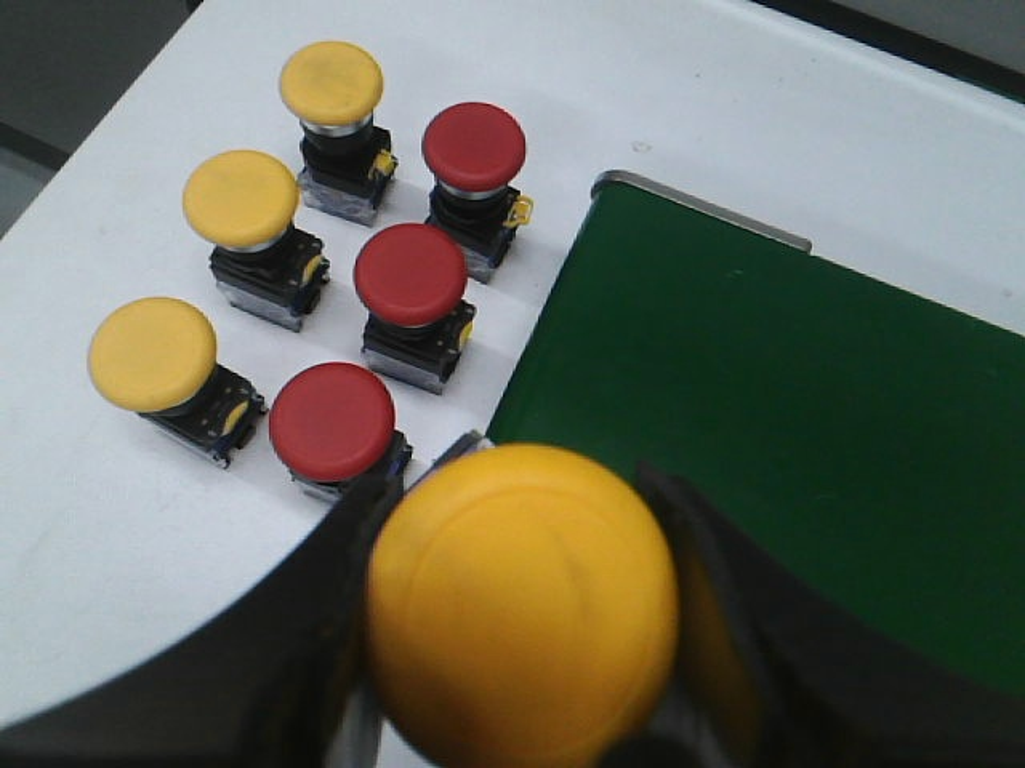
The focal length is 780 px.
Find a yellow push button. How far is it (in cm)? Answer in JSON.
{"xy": [332, 80], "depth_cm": 29.2}
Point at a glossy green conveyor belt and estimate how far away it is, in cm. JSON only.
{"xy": [841, 412], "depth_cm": 26.1}
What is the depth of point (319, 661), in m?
0.076
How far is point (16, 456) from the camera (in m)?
0.307
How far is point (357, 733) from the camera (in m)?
0.094
